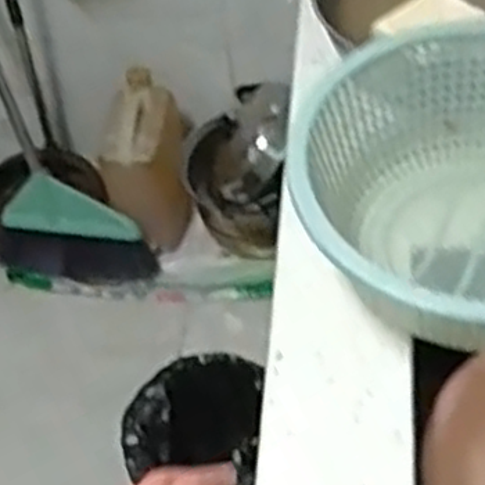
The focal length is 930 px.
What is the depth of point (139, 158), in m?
1.669
